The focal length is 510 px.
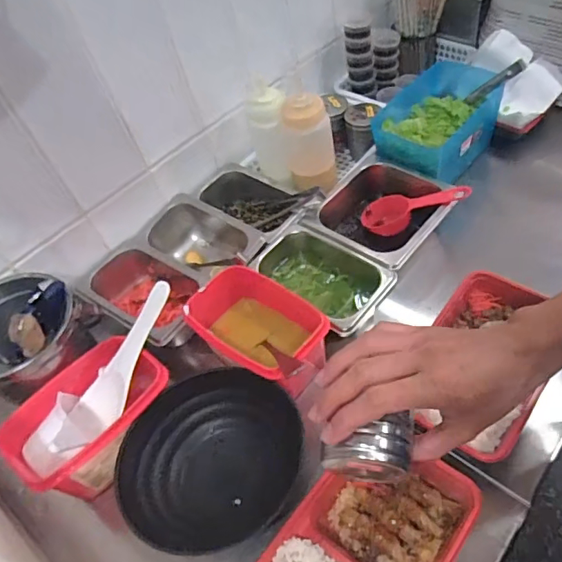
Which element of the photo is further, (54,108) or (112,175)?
(112,175)

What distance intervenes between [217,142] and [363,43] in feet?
0.94

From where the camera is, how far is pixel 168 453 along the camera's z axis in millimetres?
547

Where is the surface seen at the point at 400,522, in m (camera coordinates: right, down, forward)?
(0.117, 0.232, 0.464)

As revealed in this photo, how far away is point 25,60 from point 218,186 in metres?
0.30

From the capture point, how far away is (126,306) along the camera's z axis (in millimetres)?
740

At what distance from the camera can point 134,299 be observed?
2.409ft

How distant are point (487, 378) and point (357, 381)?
8.8 cm

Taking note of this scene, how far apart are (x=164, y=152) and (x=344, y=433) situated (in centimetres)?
56.0

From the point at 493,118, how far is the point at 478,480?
55.0cm

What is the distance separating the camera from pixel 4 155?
585 millimetres

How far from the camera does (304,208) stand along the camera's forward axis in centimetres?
70.4

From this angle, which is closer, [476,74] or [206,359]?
[206,359]

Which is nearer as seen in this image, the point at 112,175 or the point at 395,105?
the point at 112,175

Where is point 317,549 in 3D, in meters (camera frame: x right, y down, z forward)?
(0.037, 0.246, 0.454)

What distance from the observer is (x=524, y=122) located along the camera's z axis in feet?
2.57

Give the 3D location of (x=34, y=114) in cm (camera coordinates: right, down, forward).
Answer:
(-25.0, -17.3, 59.0)

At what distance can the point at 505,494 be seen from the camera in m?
0.48

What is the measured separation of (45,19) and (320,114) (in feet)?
1.01

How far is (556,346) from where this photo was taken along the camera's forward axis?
333 mm

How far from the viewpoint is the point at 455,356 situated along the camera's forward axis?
33.2cm

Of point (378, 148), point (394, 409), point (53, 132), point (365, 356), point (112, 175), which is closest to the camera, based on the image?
point (394, 409)

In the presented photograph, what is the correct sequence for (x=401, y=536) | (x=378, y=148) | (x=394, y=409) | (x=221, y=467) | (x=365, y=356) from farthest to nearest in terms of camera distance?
(x=378, y=148) → (x=221, y=467) → (x=401, y=536) → (x=365, y=356) → (x=394, y=409)
